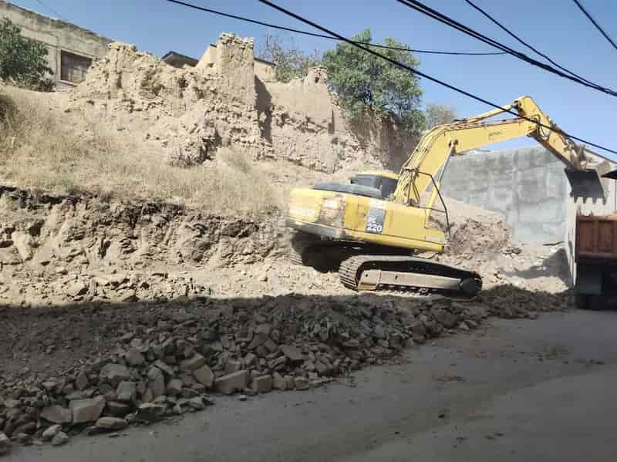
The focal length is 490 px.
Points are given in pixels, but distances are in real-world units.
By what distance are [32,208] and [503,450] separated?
8.37 meters

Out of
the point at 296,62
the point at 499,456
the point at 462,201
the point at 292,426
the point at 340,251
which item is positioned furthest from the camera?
the point at 296,62

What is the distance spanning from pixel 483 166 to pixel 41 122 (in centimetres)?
1511

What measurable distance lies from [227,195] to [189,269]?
8.00ft

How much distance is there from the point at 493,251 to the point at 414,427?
527 inches

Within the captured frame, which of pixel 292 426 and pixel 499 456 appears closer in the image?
pixel 499 456

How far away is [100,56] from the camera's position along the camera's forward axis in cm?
2492

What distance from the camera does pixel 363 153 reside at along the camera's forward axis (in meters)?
20.5

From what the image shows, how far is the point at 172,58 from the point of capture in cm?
2250

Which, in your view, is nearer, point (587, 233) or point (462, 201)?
point (587, 233)

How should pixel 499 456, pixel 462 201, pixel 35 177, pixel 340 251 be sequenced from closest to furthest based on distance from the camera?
1. pixel 499 456
2. pixel 35 177
3. pixel 340 251
4. pixel 462 201

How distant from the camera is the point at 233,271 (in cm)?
1003

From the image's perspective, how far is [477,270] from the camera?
14.1 meters

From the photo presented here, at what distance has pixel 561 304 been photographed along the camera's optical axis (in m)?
11.3

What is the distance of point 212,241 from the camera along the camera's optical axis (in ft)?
33.9

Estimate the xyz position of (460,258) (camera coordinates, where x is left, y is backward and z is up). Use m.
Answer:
(-4.72, -15.24, -0.86)

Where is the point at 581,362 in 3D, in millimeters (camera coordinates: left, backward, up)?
(-3486, -6238, -1672)

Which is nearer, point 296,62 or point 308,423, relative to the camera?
point 308,423

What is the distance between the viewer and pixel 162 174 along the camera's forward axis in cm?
1121

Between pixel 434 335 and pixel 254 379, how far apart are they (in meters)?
3.46

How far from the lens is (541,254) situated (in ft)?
53.2

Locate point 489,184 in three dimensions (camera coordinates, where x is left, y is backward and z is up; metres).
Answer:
(-6.95, -18.80, 1.78)

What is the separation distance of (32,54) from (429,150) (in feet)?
46.2
